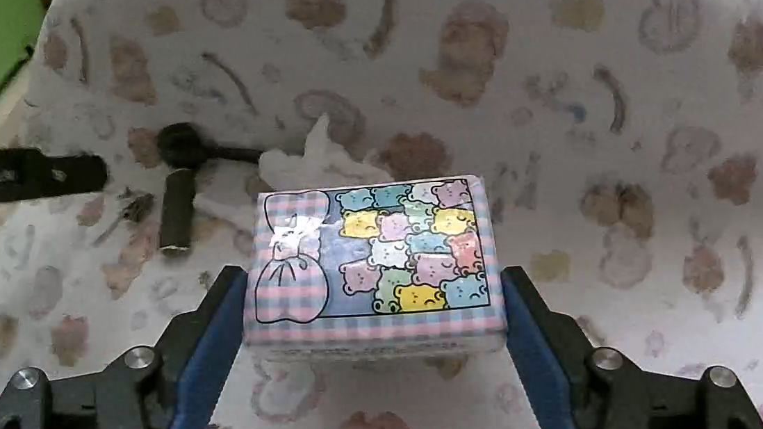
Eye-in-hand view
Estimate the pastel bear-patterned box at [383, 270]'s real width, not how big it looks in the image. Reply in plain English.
My estimate is 6.9 cm.
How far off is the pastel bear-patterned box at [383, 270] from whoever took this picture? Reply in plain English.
Roughly 11.3 cm from the viewpoint.
